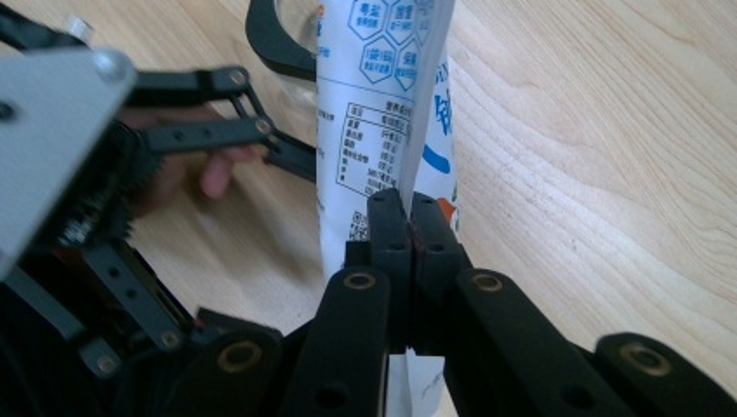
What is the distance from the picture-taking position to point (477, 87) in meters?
0.244

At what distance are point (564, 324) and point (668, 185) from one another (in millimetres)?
113

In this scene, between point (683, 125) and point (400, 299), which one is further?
point (683, 125)

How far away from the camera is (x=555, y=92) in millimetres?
244

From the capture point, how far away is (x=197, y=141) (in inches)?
5.99

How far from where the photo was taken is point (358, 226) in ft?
0.426

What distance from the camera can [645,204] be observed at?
24.3 centimetres

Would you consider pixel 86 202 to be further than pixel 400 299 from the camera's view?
Yes

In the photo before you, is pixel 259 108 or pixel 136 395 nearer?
pixel 259 108

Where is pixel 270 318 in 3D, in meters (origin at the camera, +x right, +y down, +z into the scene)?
(-0.062, 0.070, 0.242)

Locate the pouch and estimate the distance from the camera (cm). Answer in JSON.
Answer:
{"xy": [383, 105], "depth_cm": 11.4}

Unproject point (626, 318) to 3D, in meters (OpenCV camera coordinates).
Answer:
(0.168, 0.071, 0.243)

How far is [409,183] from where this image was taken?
10.6 centimetres

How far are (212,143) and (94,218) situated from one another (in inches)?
1.99

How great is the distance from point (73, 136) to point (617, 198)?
28.4 centimetres

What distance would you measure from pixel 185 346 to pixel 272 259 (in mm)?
94

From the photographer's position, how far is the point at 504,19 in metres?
0.245

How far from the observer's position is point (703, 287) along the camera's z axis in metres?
0.243
